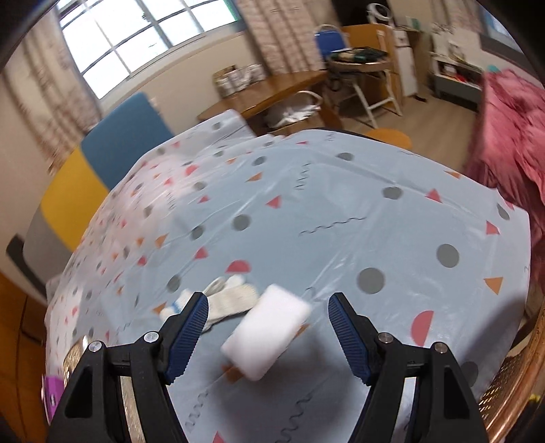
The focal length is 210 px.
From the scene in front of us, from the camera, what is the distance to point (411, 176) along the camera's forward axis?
0.254 meters

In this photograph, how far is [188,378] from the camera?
0.211 m

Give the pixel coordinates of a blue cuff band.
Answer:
(176, 305)

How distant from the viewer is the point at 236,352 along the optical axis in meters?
0.197

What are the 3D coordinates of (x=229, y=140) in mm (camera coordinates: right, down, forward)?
(-124, -316, 618)

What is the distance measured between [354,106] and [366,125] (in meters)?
0.272

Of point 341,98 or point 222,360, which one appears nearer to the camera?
point 222,360

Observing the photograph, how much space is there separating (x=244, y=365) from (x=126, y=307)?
0.294 meters

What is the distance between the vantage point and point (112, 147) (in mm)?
650

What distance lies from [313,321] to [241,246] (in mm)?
154

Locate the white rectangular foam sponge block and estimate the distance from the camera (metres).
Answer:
(268, 339), 0.194 metres

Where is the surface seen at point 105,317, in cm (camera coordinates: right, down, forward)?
(-36.3, 17.7, 33.8)

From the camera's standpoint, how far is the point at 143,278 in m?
0.355

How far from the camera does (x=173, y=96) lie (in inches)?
34.62

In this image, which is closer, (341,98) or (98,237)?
(98,237)

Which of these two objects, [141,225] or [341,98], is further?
[341,98]

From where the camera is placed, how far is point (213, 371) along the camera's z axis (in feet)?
0.680

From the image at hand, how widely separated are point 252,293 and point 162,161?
0.579 metres

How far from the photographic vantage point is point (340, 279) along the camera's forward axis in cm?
22.0
